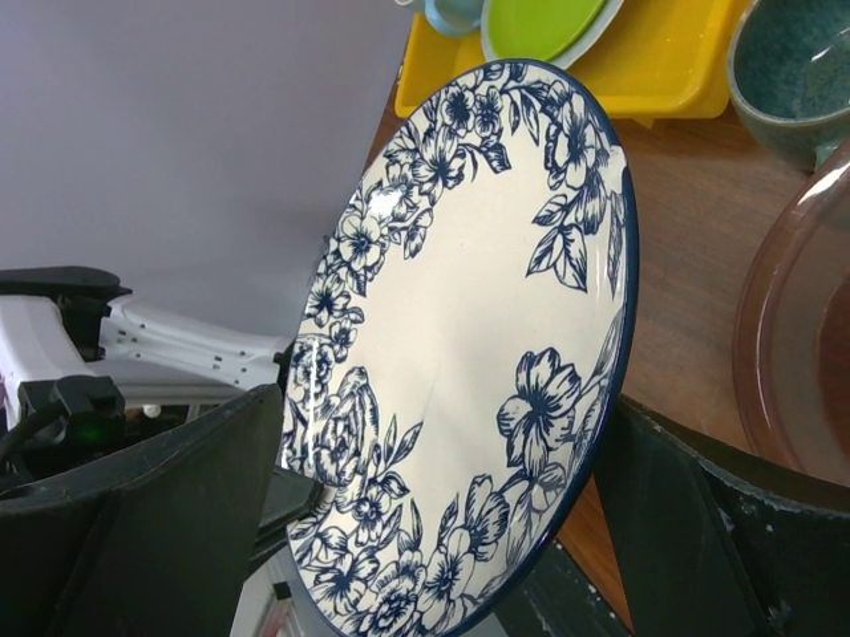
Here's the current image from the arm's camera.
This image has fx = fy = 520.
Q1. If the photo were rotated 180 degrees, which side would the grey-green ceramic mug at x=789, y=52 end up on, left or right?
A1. left

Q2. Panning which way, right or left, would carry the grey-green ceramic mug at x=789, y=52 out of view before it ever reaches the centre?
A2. left

